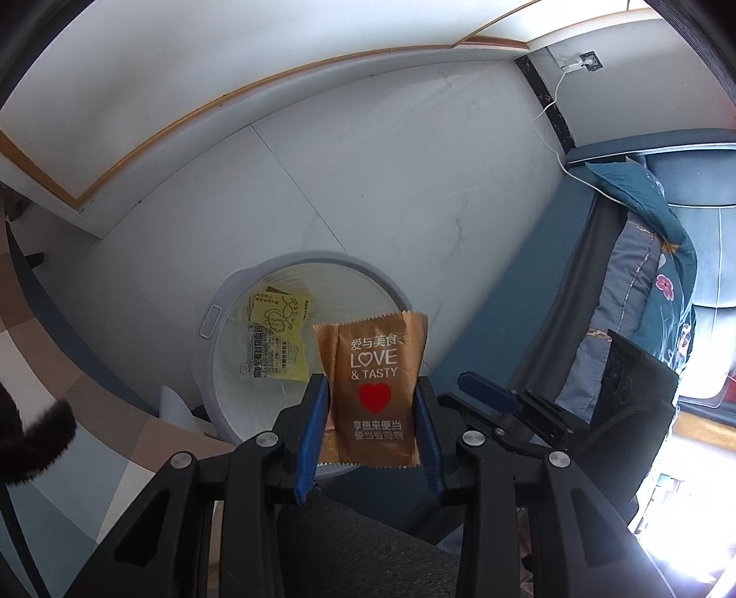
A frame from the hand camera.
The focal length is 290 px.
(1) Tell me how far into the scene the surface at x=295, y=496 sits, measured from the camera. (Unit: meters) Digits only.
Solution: 0.059
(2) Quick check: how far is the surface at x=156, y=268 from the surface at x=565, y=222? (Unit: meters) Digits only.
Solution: 0.897
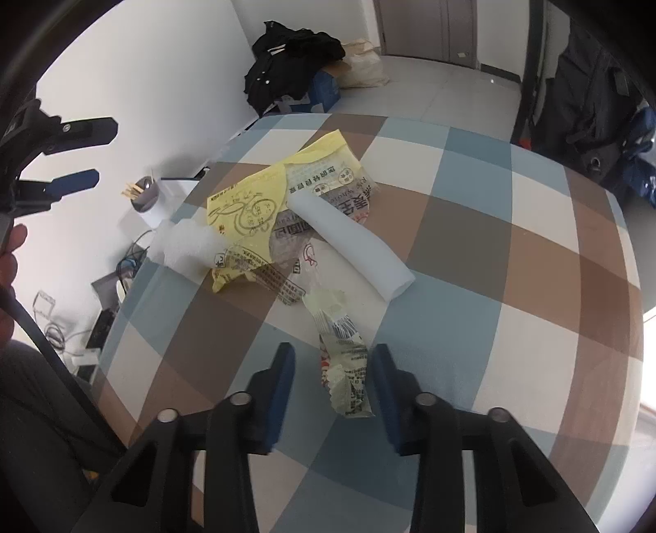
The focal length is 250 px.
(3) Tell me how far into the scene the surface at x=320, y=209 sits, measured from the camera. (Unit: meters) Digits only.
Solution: 0.160
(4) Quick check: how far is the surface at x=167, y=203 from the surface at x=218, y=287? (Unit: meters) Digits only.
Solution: 0.739
